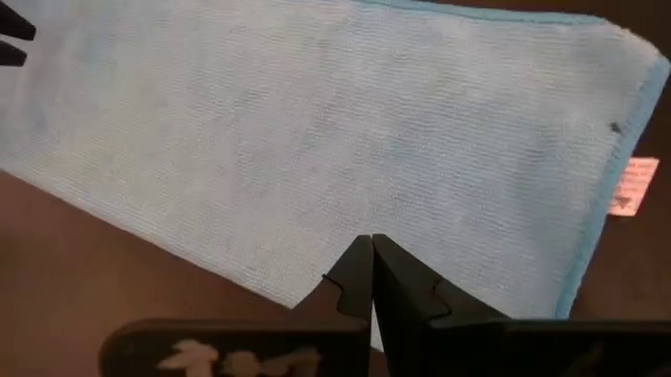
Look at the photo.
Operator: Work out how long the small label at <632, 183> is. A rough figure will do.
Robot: 23 millimeters.
